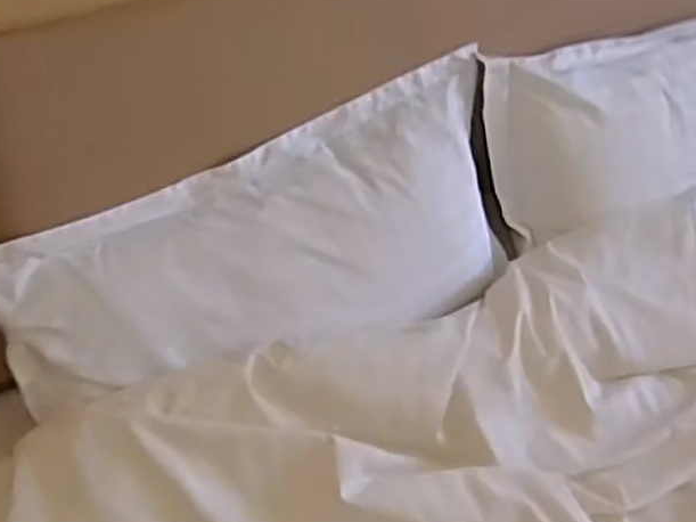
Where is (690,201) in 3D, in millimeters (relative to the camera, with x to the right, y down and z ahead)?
(547, -96, 1431)

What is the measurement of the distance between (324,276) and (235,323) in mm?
130

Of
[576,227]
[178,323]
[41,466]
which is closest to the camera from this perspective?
[41,466]

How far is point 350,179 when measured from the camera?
3.948ft

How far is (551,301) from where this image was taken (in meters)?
1.266

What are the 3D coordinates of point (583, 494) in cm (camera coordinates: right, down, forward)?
(29.2, 28.8, 112.2)

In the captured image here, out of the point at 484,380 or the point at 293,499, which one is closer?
the point at 293,499

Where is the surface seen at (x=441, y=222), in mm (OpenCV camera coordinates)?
(135, -55, 1292)

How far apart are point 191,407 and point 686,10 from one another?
1.635 meters

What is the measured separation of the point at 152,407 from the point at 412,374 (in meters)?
0.344

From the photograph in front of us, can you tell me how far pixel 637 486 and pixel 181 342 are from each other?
60.4 cm

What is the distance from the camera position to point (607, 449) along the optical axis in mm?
1179

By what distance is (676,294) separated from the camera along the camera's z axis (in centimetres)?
136.9

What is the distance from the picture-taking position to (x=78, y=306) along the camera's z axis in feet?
3.365

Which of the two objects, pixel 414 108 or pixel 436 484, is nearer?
pixel 436 484

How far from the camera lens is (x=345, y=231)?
116.2 centimetres

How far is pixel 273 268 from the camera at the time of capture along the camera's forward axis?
115.7 centimetres

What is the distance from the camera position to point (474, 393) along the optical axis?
3.816 ft

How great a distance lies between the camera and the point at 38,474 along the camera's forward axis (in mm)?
1019

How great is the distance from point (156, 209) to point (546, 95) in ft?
2.009

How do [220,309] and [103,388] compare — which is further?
[220,309]

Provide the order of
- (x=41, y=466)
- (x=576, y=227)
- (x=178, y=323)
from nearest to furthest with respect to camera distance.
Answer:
(x=41, y=466)
(x=178, y=323)
(x=576, y=227)

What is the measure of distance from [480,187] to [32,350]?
0.694 meters
